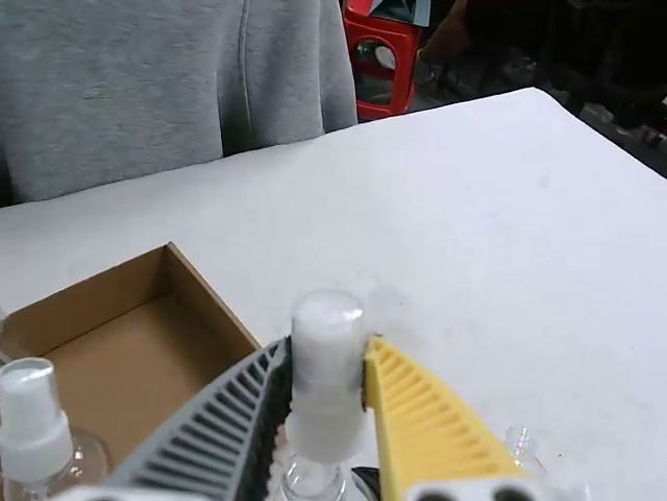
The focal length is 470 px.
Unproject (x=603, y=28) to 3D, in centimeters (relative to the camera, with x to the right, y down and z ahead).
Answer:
(79.3, -65.5, 138.1)

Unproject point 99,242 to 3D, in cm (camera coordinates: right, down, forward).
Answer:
(-19.4, -0.8, 39.0)

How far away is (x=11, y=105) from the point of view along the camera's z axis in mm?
352

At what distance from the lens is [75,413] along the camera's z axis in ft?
0.974

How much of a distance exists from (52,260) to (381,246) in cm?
27.1

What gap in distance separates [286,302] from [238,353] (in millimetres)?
70

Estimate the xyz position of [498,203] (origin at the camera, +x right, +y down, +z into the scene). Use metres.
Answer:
(0.169, -0.050, 0.484)

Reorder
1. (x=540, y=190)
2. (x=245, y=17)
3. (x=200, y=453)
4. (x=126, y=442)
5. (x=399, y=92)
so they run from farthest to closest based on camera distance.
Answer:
(x=399, y=92), (x=540, y=190), (x=245, y=17), (x=126, y=442), (x=200, y=453)

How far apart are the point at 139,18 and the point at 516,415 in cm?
39.6

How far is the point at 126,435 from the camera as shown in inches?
11.49

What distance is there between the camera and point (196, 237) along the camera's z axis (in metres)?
0.406

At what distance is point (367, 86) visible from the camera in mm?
1696

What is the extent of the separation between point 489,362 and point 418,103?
5.411ft

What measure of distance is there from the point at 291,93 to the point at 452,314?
26.4 cm

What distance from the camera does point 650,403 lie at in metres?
0.348

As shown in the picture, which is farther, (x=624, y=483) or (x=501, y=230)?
(x=501, y=230)

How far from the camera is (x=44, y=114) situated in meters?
0.364

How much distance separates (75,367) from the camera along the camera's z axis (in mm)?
317

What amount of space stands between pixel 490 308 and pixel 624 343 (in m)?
0.110

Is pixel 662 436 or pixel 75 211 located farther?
pixel 75 211

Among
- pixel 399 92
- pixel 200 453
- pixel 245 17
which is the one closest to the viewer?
pixel 200 453

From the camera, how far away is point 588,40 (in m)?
1.432

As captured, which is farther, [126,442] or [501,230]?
[501,230]
